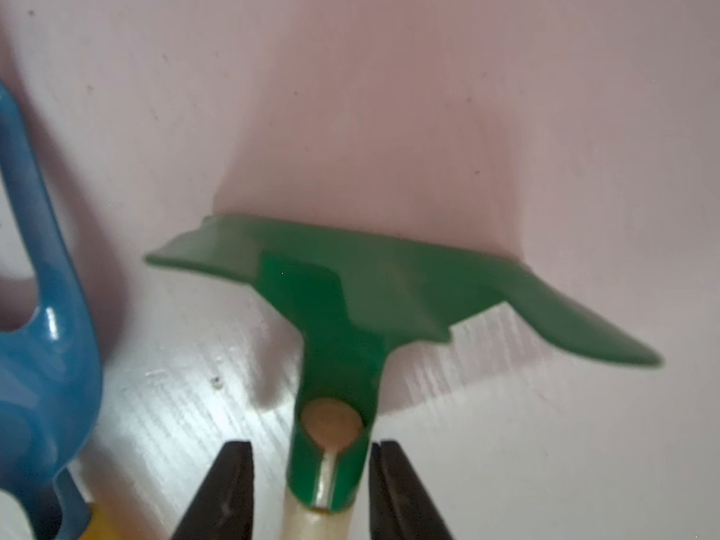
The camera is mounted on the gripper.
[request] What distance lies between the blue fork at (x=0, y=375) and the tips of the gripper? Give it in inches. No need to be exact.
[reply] 3 inches
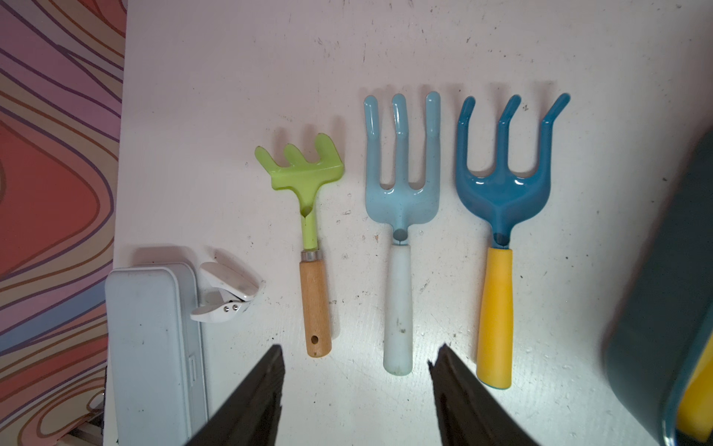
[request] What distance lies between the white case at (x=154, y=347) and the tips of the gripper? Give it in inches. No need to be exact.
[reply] 10 inches
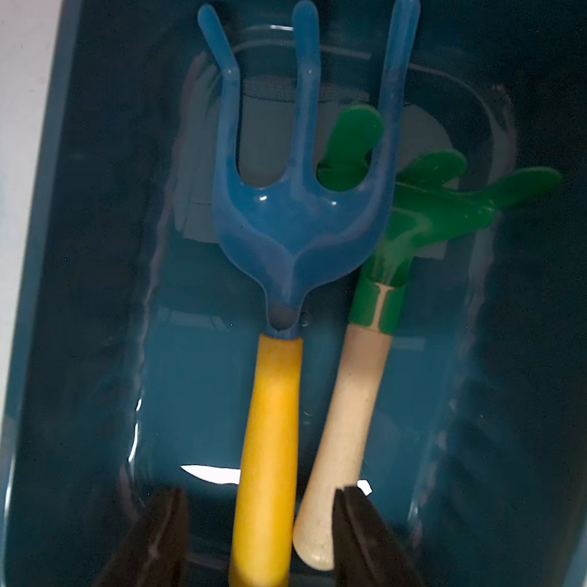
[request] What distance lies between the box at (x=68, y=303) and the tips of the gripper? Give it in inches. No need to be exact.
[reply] 3 inches
